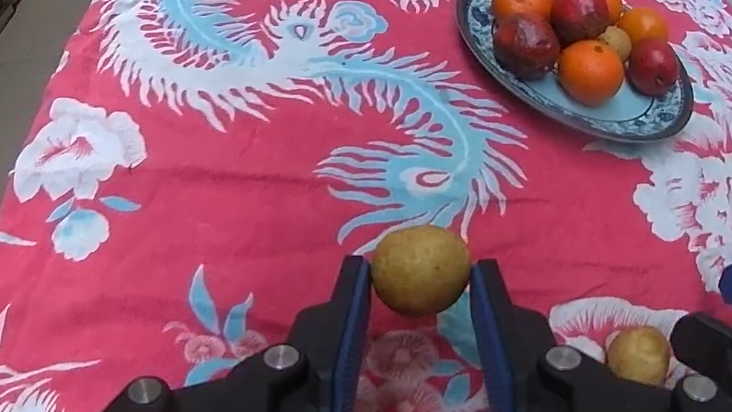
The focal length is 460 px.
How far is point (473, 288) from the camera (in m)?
0.112
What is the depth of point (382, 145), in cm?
18.7
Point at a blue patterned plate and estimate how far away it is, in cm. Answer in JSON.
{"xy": [630, 117], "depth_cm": 22.2}
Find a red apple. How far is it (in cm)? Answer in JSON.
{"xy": [651, 66], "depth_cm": 22.0}
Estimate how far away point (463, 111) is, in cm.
20.8
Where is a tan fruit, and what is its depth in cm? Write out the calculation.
Position in the image: (420, 268)
Endpoints: (371, 270), (469, 270)
Span in pixels = 469 - 371 = 98 px
Physical span: about 2.6 cm
Distance = focal length * physical span / span in pixels = 460 * 2.6 / 98 = 12.2 cm
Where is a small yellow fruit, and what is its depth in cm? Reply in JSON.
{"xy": [639, 355], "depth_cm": 13.1}
